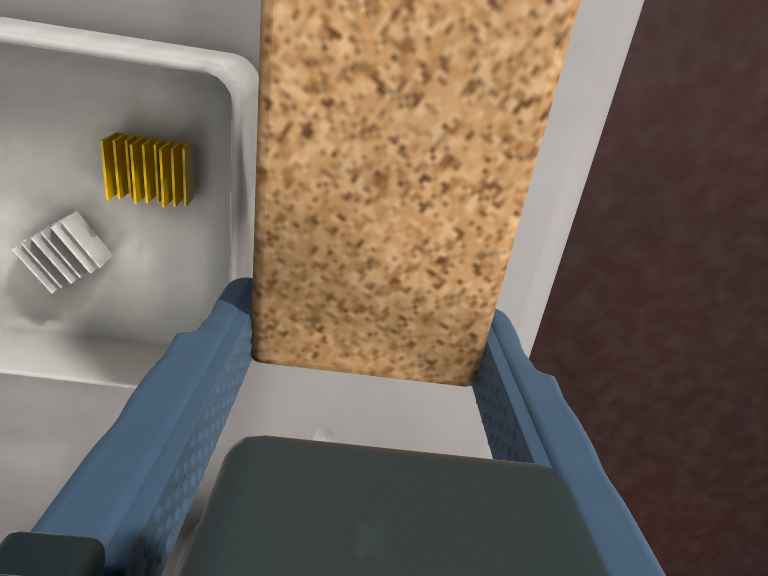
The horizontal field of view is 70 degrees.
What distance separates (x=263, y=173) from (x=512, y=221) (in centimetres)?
5.7

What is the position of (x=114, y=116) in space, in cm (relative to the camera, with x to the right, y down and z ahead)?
(-10.0, -6.3, 20.2)

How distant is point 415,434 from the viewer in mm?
280

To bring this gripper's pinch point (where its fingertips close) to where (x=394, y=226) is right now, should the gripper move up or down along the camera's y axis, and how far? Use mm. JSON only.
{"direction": "up", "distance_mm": 23}

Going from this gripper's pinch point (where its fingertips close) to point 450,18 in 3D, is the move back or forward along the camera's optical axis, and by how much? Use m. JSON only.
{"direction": "back", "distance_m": 0.062}

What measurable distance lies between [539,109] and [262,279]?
74 mm

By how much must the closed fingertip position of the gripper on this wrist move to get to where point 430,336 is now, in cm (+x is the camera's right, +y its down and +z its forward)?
(1.7, 0.3, -2.7)

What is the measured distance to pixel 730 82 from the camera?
0.904 metres

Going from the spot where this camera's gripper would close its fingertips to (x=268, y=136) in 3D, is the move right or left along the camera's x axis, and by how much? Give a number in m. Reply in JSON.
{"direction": "left", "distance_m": 0.020}

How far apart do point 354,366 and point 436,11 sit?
0.086 metres

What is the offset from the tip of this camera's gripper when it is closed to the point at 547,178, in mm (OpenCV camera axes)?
(69, -52, 47)

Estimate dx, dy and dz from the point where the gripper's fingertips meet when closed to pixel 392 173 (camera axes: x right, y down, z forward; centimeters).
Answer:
(0.7, -3.4, -4.8)

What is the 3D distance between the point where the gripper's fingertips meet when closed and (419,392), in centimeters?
11.0

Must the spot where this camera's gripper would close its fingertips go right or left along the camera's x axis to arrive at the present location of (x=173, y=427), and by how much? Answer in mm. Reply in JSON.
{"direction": "left", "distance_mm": 32}

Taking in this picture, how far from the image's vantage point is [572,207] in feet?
0.734

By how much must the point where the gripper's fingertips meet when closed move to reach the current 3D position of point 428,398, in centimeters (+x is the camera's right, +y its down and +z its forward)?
(2.7, 4.5, 10.1)

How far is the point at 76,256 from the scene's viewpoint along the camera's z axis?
21.4 centimetres

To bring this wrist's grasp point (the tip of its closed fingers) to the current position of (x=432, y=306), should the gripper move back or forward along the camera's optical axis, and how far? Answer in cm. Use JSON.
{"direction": "back", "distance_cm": 3.2}

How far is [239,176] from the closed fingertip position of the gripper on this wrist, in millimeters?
64

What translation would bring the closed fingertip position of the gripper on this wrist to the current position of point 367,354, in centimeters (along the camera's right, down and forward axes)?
(0.1, 0.8, -2.5)
